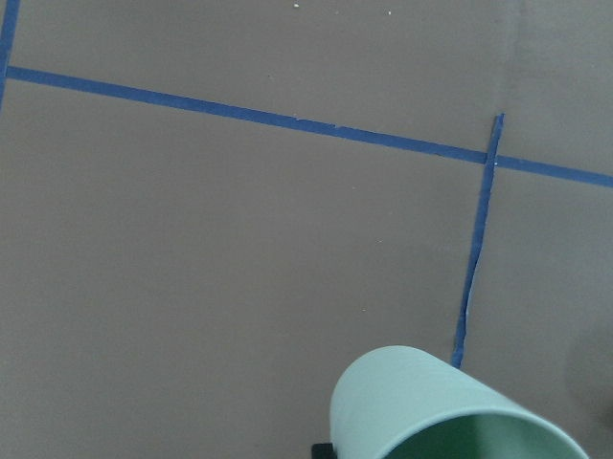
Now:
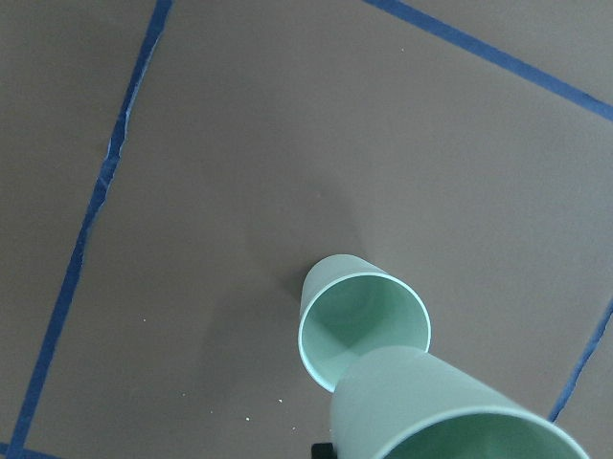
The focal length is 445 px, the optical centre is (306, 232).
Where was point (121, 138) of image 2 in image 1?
[466, 333]
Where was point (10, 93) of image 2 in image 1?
[382, 318]
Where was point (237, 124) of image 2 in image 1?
[548, 302]
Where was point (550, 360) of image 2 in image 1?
out of view
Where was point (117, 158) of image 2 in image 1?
[462, 349]
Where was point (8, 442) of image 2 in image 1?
out of view
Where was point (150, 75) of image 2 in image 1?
[480, 281]
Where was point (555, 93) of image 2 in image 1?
out of view
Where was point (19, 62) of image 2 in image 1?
[387, 294]
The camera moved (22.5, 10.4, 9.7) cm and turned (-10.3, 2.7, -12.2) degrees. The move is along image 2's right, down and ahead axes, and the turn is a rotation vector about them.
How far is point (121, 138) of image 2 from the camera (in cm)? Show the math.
Match in image 1: (466, 333)
Lens distortion: small
With the camera's turn undone = (466, 333) rotated by (10.3, -2.7, 12.2) degrees = (423, 279)
Parallax in x = 423 − 121 = 302 px
Pixels from centre = 423 − 306 = 117 px
Depth = (focal length × move right − pixels from centre × move ahead) ÷ parallax = (445 × 22.5 − 117 × 9.7) ÷ 302 = (10012.5 − 1134.9) ÷ 302 = 8877.6 ÷ 302 = 29.4 cm
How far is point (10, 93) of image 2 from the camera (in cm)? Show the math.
Match in image 1: (382, 318)
Lens distortion: small
With the camera's turn undone = (382, 318) rotated by (10.3, -2.7, 12.2) degrees = (348, 249)
Parallax in x = 348 − 10 = 338 px
Pixels from centre = 348 − 306 = 42 px
Depth = (focal length × move right − pixels from centre × move ahead) ÷ parallax = (445 × 22.5 − 42 × 9.7) ÷ 338 = (10012.5 − 407.4) ÷ 338 = 9605.1 ÷ 338 = 28.4 cm
